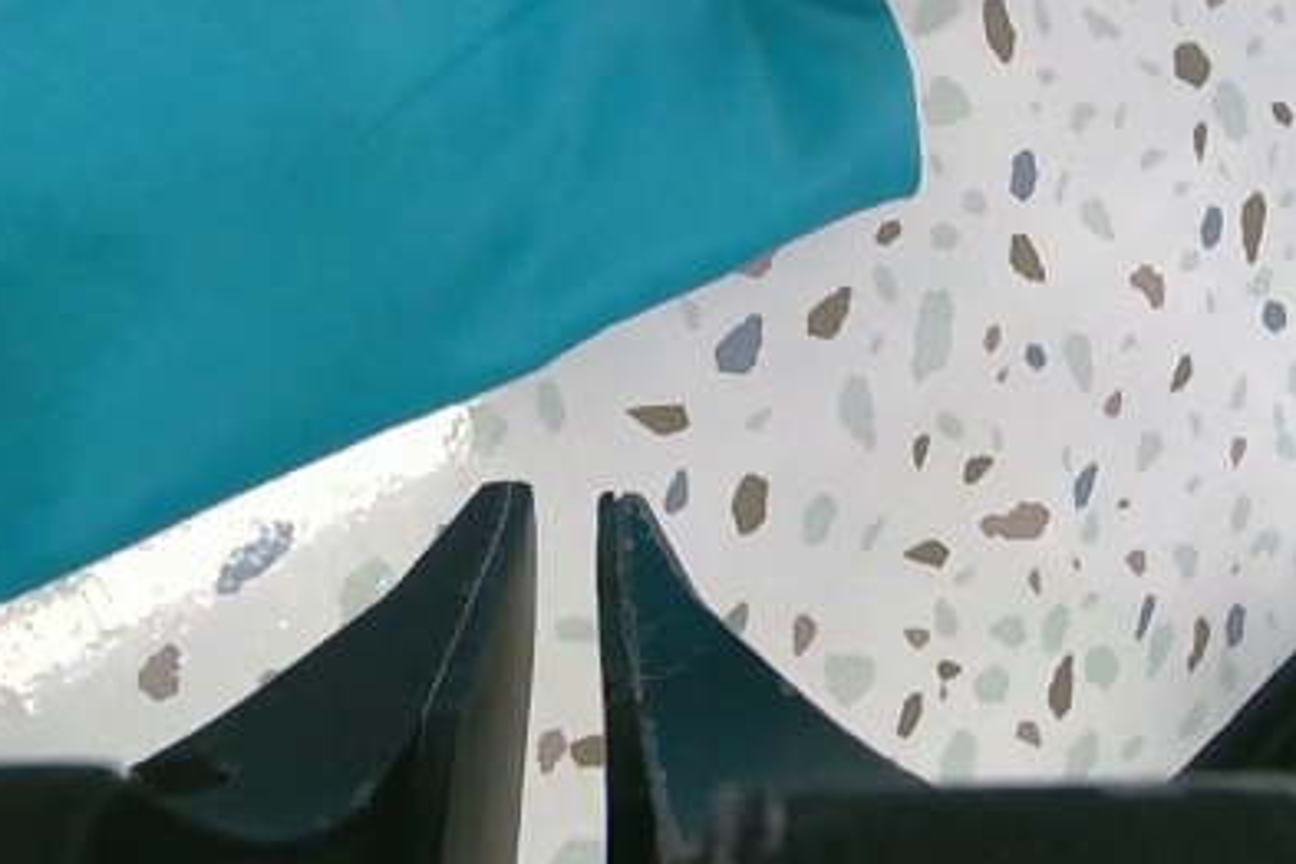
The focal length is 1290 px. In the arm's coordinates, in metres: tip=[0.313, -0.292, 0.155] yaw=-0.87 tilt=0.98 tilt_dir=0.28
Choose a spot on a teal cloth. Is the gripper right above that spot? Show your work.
Teal cloth: at (242, 47)
Where the gripper would land: (249, 425)
Gap right in the image ≈ -0.004 m
Gap up in the image ≈ 0.076 m
Image right, in the arm's axes = (cos(yaw), sin(yaw)) = (cos(-0.87), sin(-0.87)) = (0.645, -0.764)
Image up, in the arm's axes = (-sin(yaw), cos(yaw)) = (0.764, 0.645)
Move = gap right × image right + gap up × image up = -0.004 × (0.645, -0.764) + 0.076 × (0.764, 0.645) = (0.055, 0.052) m
Goal = tip + move = (0.313, -0.292) + (0.055, 0.052) = (0.368, -0.240) m
Length of the move = √(0.055² + 0.052²) = 0.076 m
Lined up (within 0.02 m)? 0.076 ≥ 0.02, so no
